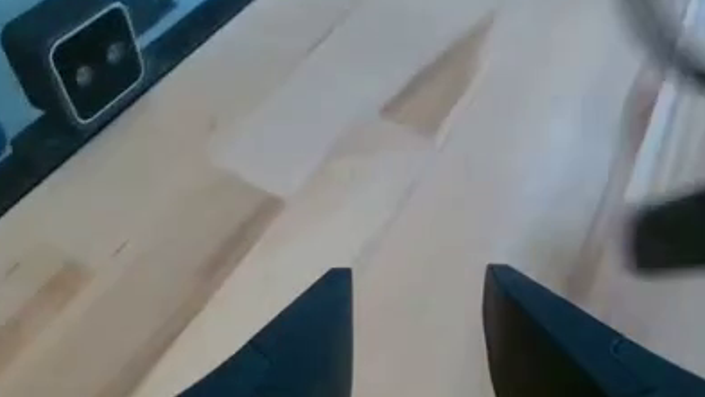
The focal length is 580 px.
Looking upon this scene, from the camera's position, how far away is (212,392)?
6.2 centimetres

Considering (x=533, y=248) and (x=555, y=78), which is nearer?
(x=533, y=248)

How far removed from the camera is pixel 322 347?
72mm

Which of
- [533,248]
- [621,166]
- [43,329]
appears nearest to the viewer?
[43,329]

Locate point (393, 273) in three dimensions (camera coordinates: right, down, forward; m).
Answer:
(0.017, 0.031, 0.238)

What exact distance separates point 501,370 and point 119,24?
0.221 m

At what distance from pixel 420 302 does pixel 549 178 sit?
9.4cm

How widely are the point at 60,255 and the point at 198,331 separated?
0.065 m

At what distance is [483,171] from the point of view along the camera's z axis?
27.3 cm

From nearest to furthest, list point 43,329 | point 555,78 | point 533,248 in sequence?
point 43,329
point 533,248
point 555,78

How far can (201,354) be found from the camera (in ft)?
0.696

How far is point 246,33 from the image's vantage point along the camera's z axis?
31.4cm

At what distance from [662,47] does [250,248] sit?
0.894ft

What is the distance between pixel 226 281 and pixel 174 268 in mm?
21

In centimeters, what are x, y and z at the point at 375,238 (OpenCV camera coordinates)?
(1.0, 1.7, 24.7)

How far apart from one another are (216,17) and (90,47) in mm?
94

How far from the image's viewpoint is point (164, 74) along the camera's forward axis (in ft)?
0.952

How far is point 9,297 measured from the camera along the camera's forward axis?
8.57 inches

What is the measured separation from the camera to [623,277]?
24.7 centimetres

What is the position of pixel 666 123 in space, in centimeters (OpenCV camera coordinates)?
(16.7, -4.0, 30.4)

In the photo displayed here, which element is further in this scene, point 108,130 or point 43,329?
point 108,130

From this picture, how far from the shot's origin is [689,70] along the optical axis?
331mm

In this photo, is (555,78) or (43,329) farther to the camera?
(555,78)
